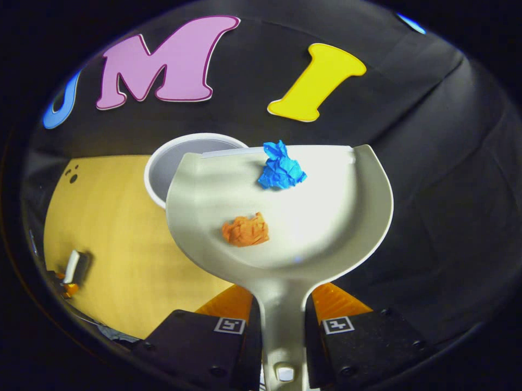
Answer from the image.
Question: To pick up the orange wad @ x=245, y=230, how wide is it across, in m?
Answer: 0.045 m

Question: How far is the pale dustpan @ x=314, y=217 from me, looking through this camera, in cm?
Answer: 17.1 cm

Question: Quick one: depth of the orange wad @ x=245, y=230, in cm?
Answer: 15.6 cm

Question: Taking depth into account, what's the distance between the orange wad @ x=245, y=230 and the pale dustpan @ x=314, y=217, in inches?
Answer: 2.7 in

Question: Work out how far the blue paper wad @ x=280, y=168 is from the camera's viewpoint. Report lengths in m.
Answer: 0.168 m

